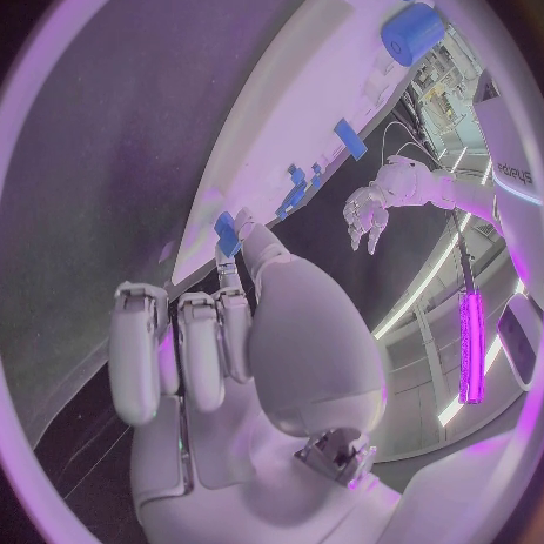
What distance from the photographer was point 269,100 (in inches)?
2.16

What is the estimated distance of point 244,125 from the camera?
63 millimetres

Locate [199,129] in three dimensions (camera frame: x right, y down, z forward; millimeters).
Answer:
(-32, -51, 56)

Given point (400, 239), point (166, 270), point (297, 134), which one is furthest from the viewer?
point (400, 239)

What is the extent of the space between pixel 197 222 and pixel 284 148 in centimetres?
7.7

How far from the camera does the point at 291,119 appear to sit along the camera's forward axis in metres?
0.075

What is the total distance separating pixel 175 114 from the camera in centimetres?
4.1

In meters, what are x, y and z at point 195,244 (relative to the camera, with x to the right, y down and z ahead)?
(-0.071, -0.021, 0.137)

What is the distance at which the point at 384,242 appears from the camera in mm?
1015

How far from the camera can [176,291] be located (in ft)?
0.648

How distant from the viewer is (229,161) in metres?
0.076

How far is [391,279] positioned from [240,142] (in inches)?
56.08

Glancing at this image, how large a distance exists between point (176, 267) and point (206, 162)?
94 mm

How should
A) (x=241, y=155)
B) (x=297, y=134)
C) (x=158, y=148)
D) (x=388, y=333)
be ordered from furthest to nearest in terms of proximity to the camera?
1. (x=388, y=333)
2. (x=297, y=134)
3. (x=241, y=155)
4. (x=158, y=148)

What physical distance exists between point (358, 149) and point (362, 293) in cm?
121.5

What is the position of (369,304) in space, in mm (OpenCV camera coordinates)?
(807, 214, 1160)

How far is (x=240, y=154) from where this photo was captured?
0.240ft

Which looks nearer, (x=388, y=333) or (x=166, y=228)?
(x=166, y=228)

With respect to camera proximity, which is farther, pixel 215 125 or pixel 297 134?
pixel 297 134

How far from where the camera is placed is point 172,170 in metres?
0.061

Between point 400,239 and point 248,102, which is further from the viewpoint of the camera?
point 400,239

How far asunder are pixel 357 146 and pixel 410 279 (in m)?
1.474

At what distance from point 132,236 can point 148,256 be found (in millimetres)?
28
